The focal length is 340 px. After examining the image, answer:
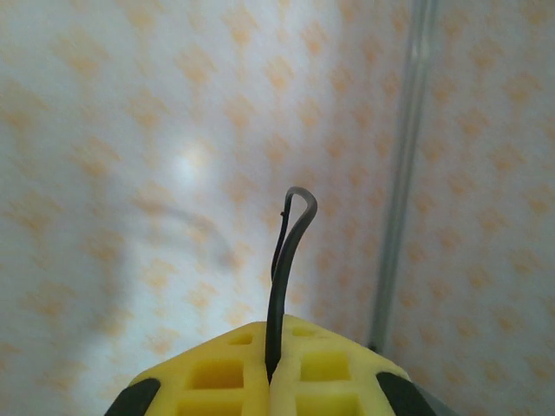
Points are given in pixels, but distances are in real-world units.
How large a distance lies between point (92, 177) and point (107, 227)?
0.237 ft

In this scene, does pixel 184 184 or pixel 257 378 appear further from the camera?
pixel 184 184

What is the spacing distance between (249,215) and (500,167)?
0.48 meters

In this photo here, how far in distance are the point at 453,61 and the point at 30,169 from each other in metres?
0.74

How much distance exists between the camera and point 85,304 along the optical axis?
1.566 feet

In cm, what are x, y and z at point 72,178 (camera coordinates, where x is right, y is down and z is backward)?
(-25.4, -3.8, -42.8)

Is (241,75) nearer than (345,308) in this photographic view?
Yes

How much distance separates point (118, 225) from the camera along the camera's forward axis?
0.47 meters

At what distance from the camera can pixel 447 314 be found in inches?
30.06

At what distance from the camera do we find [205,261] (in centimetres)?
57.2

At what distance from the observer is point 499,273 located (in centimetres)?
66.1

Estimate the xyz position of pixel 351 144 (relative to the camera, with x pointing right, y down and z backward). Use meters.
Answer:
(0.160, -0.132, -0.696)

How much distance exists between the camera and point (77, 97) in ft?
1.34

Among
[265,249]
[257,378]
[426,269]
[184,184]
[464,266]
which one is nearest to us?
[257,378]

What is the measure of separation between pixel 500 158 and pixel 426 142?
15.3 centimetres

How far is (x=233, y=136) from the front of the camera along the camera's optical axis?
54.1cm

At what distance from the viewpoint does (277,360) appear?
71mm

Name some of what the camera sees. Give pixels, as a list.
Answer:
- thin black cord (290, 251)
